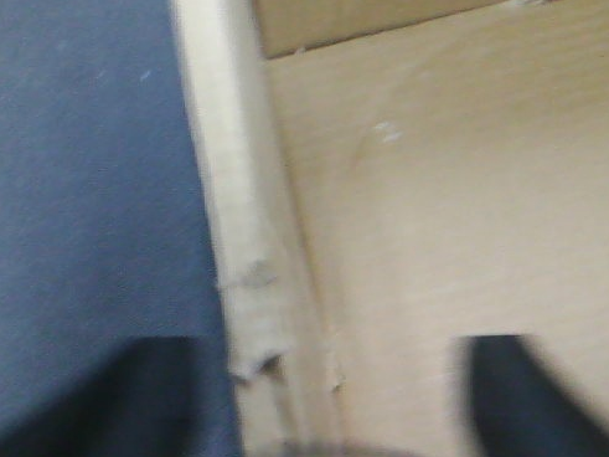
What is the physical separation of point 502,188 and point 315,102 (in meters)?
0.101

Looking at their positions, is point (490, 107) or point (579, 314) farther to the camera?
point (490, 107)

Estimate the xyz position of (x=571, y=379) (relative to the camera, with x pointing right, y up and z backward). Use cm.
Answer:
(11.2, -6.3, -26.0)

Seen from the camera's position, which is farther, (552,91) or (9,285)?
(9,285)

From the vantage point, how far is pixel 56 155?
1.187 ft

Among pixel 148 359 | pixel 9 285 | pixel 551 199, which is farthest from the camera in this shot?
pixel 9 285

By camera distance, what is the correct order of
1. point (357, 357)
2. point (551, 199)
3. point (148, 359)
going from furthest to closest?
point (551, 199)
point (357, 357)
point (148, 359)

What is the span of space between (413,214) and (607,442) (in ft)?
0.713

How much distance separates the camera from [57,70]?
0.378 metres

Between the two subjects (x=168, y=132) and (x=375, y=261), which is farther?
(x=168, y=132)

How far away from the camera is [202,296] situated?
334 millimetres

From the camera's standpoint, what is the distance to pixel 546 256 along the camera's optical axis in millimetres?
282

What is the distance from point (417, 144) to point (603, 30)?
11.8cm

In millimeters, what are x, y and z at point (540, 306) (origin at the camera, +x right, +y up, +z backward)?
(105, -35, -275)

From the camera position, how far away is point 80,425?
0.083 m

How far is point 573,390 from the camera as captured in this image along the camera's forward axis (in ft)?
0.844

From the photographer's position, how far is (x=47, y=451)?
0.076 meters

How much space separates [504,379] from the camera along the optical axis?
0.090 m

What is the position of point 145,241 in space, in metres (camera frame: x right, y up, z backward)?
(-0.088, -0.007, -0.344)

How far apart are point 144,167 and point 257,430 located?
272mm

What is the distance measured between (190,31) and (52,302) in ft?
0.823

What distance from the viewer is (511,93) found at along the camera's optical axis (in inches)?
12.06

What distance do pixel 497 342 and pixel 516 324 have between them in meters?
0.184
